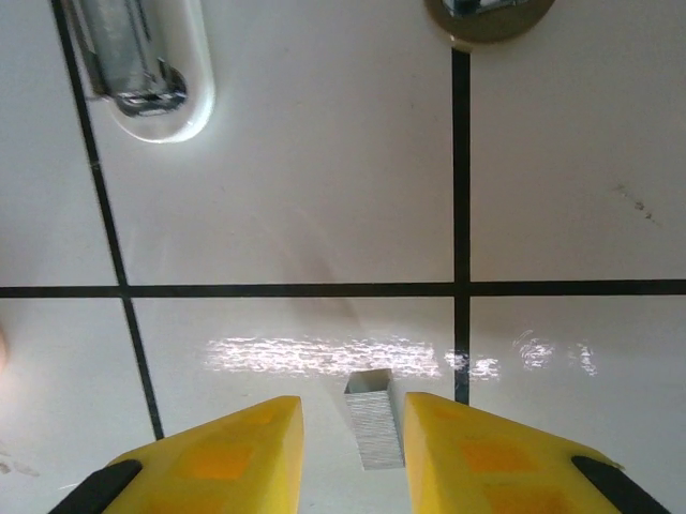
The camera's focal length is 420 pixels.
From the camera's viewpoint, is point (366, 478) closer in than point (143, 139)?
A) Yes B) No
B) No
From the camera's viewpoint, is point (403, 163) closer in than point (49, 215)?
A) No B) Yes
B) Yes
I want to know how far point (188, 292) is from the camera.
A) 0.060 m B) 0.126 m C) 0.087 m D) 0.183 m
B) 0.126 m
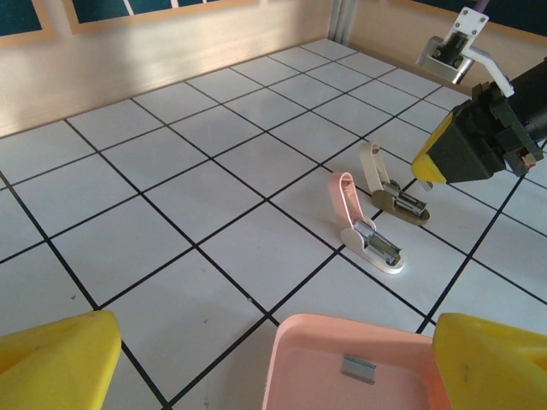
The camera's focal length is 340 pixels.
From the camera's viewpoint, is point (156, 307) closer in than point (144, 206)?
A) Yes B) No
A) Yes
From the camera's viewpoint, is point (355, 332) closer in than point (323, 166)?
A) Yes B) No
A) Yes
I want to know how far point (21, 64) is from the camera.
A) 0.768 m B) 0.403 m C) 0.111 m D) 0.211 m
B) 0.403 m
